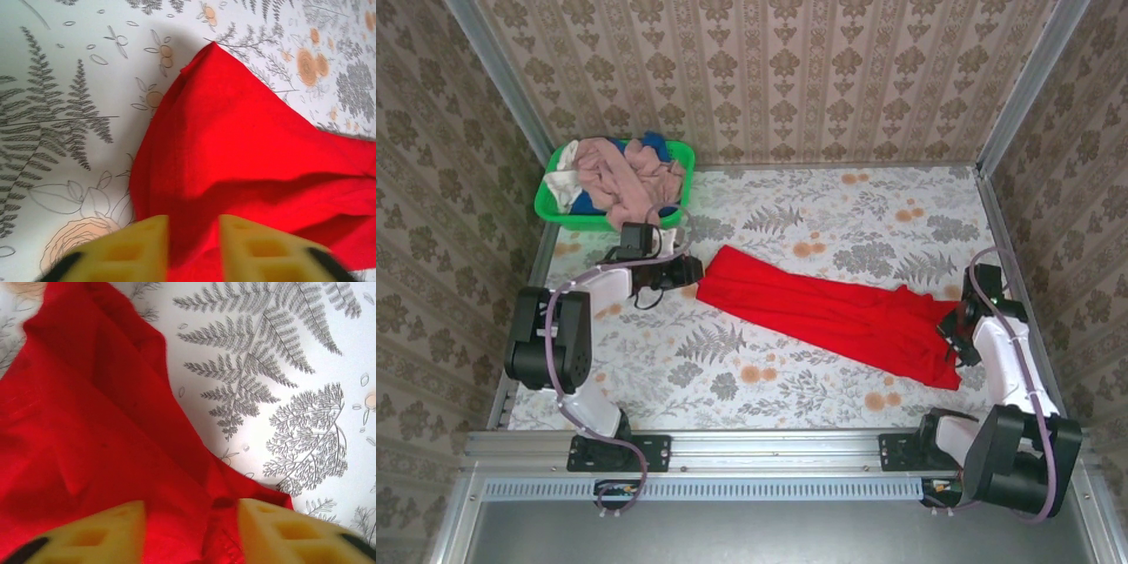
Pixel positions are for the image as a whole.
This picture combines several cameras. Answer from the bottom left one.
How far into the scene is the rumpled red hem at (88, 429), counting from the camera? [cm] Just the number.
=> 10.4
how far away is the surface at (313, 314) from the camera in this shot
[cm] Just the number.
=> 12.9
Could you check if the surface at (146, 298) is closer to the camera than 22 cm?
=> Yes.
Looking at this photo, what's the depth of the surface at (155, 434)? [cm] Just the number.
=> 12.3
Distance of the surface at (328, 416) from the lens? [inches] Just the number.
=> 5.5
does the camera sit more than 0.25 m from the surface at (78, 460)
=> No.
